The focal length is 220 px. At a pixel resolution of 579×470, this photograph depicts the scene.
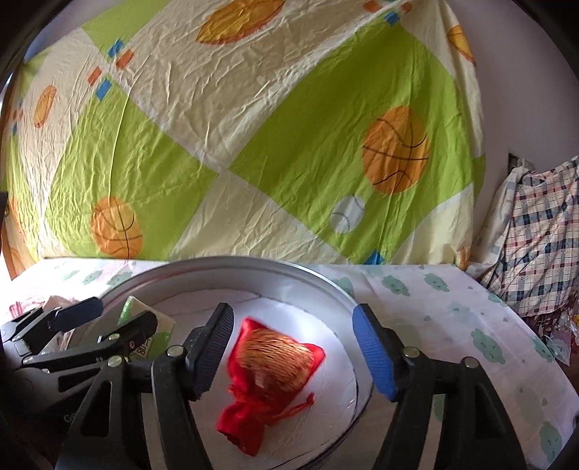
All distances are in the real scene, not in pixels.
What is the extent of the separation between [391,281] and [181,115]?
1.465 feet

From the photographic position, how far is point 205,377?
74mm

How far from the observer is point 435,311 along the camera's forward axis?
10.54 inches

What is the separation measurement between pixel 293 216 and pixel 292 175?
71mm

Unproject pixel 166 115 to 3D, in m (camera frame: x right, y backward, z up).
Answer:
(-0.205, -0.272, 0.218)

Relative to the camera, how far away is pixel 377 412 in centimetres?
14.3

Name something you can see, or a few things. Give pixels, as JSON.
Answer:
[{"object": "crumpled checked cloth", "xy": [539, 235]}]

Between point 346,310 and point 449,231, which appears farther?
point 449,231

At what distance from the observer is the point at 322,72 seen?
10.48 inches

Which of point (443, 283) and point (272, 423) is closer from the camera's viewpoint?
point (272, 423)

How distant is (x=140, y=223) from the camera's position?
351 mm

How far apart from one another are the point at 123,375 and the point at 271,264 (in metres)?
0.23

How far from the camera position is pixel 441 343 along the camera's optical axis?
8.22 inches

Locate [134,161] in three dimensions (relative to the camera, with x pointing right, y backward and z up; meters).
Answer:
(-0.274, -0.295, 0.152)

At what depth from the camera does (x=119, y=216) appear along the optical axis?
1.094ft

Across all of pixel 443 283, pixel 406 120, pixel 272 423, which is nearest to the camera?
pixel 272 423

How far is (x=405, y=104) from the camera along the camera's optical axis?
293 mm

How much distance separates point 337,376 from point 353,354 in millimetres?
31
